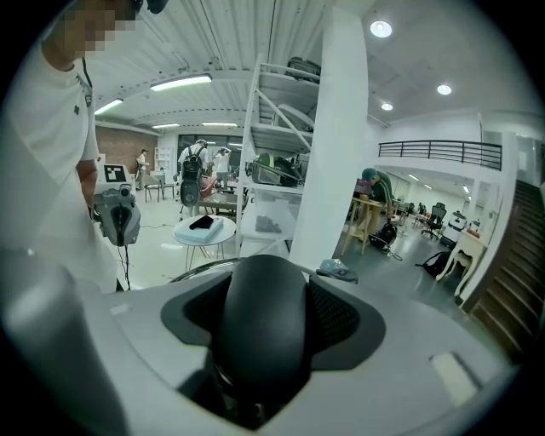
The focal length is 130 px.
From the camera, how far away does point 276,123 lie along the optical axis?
2.880 feet

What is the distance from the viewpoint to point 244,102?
2.798 meters

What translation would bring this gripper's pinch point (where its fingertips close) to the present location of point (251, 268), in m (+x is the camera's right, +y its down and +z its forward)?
(-0.011, -0.006, -0.004)

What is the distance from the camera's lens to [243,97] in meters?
2.527

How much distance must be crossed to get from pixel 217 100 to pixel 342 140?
148.86 inches

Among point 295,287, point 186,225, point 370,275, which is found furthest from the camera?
point 370,275

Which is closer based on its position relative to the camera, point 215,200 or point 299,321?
point 299,321

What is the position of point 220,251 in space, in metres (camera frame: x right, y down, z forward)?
(-0.732, 0.541, 1.710)

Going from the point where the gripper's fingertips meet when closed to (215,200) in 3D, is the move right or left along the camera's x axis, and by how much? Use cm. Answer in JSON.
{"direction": "left", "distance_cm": 81.2}

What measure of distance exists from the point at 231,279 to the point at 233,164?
5.695m

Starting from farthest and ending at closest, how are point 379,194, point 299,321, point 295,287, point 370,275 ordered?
point 379,194 → point 370,275 → point 295,287 → point 299,321

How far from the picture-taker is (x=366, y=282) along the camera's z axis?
1.088m

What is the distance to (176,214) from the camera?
2.606m

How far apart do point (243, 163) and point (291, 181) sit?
41.4cm

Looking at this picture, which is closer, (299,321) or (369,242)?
(299,321)

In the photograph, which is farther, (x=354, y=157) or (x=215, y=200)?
(x=215, y=200)

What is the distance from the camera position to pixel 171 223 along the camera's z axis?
7.136ft

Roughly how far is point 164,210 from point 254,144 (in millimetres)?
2844

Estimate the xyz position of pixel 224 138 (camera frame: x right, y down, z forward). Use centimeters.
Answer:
(-191.5, -296.7, 450.9)

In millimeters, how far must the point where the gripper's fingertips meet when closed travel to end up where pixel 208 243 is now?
787

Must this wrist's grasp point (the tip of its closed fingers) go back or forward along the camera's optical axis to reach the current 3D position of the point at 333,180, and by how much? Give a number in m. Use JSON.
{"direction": "forward", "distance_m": 0.590}

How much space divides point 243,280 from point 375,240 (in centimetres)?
252.6

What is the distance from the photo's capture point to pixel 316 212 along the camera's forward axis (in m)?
0.759

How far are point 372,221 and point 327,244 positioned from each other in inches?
63.77

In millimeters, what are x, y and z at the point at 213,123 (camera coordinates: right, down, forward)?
(-2074, -3150, 3723)

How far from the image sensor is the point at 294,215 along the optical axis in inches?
43.64

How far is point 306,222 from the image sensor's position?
808mm
